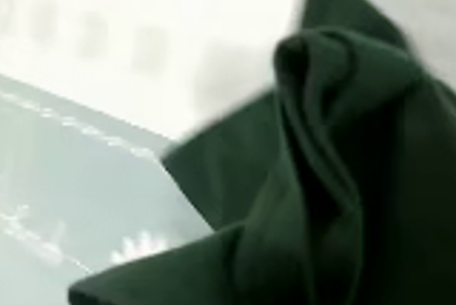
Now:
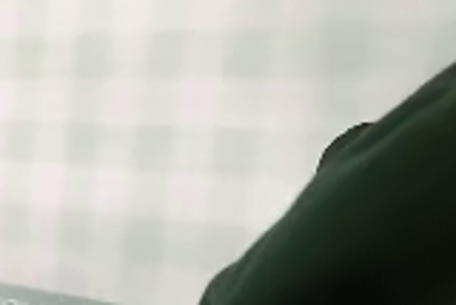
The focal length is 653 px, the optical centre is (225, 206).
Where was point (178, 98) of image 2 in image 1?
out of view
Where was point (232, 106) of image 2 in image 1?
out of view
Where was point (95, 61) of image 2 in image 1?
out of view
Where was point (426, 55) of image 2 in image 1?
out of view
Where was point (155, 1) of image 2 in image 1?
out of view
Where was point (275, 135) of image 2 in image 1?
out of view
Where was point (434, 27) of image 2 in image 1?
out of view
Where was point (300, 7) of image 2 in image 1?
out of view
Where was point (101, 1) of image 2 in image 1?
out of view
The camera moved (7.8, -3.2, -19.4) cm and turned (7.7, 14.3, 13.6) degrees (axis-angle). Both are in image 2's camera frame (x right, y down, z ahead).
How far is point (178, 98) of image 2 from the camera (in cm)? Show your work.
Match in image 1: out of view, so can't triangulate
Depth ≈ 54.4 cm
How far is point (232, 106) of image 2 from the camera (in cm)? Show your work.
Match in image 1: out of view, so can't triangulate
Depth ≈ 52.1 cm
